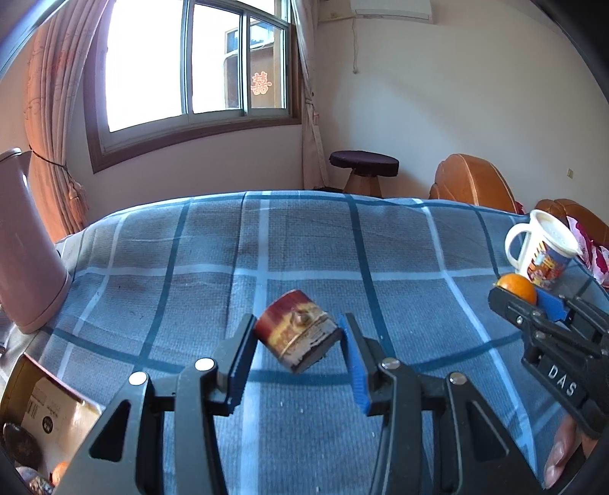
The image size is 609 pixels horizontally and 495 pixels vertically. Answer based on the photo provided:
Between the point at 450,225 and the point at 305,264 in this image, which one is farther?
the point at 450,225

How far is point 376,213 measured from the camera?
0.26 metres

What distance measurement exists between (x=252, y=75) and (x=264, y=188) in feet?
3.16

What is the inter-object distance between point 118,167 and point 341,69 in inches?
84.10

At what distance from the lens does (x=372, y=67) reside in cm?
155.8

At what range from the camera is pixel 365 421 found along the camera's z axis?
11.9cm

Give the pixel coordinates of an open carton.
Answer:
(50,415)

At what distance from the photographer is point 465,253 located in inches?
9.63

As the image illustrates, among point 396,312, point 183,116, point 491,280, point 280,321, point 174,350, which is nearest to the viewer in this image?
point 280,321

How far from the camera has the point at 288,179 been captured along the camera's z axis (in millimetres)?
2049

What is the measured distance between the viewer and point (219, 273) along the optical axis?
0.711 ft

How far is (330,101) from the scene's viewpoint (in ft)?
6.34

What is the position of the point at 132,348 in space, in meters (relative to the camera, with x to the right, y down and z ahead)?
(-0.146, 0.078, 0.157)

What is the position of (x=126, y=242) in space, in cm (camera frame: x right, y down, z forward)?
(-21.8, -2.3, 23.7)

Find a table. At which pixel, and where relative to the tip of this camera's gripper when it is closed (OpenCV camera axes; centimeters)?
[312,244], offset (1.6, -5.2, 11.1)

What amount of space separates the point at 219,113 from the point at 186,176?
0.50m

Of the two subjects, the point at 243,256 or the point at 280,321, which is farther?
the point at 243,256

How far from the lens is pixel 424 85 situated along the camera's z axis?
143.6 cm

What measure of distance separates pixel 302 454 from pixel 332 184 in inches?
93.18

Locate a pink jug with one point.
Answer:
[23, 244]
